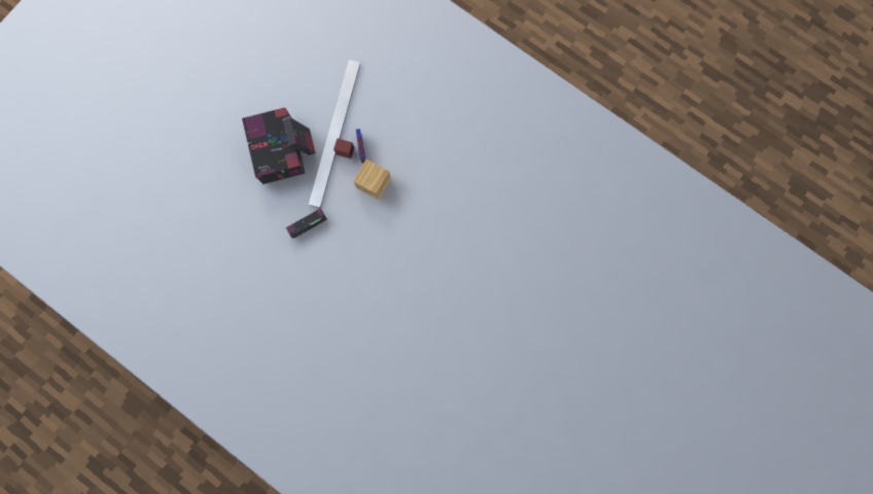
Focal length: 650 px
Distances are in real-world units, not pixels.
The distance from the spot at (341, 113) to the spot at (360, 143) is 0.08 m.
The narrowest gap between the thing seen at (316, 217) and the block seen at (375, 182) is 0.07 m.
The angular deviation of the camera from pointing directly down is 9 deg.
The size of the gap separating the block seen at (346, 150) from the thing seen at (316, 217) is 0.10 m.
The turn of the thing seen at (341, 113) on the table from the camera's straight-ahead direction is 14 deg.
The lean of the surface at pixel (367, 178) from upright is 90 deg.
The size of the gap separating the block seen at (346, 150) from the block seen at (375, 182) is 0.03 m.
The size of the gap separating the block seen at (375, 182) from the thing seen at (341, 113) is 0.05 m.
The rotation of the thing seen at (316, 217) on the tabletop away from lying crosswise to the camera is 30 deg.
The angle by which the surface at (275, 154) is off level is 0 deg.
